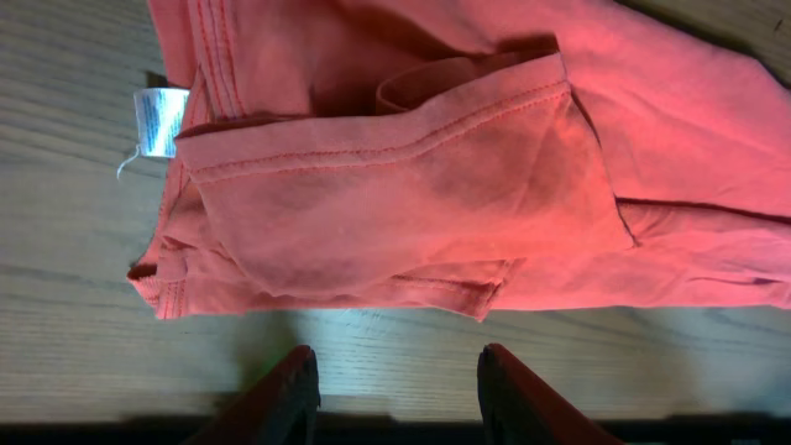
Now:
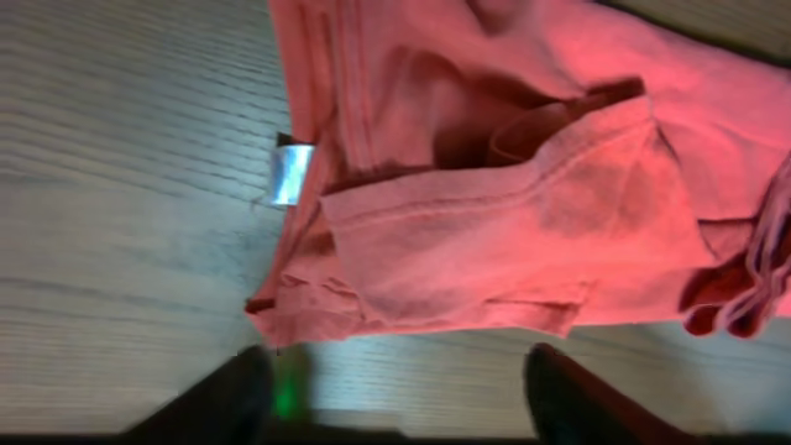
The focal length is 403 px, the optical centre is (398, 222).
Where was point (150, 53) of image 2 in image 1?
[125, 28]
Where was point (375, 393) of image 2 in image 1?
[364, 378]
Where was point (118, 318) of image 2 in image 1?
[100, 304]
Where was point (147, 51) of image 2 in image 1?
[122, 25]
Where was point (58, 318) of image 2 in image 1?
[38, 305]
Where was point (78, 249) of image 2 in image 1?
[56, 233]
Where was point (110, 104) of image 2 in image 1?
[84, 82]
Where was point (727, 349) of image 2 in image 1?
[711, 331]
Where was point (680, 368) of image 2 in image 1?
[665, 351]
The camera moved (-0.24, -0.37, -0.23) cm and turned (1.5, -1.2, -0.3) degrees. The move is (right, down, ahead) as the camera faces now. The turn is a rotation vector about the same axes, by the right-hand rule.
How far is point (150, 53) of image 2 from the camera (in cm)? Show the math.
In image 1: (125, 28)
Lens distortion: small
Corrected for the turn = (125, 28) rotated by (-1.5, 1.2, 0.3) degrees = (141, 42)
Shift in y = 42 - 53 = -11 px
Pixels from centre = 42 - 222 = -180 px
Depth = (focal length * move down - pixels from centre * move ahead) / shift = (403 * (-0.37) - (-180) * (-0.23)) / (-11) = (-149.11 - 41.4) / (-11) = -190.51 / (-11) = 17.3 cm
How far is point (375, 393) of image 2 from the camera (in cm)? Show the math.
In image 1: (364, 378)
Lens distortion: small
Corrected for the turn = (364, 378) rotated by (-1.5, 1.2, 0.3) degrees = (371, 390)
Shift in x = 371 - 375 = -4 px, too small to triangulate
Depth: about 30.1 cm
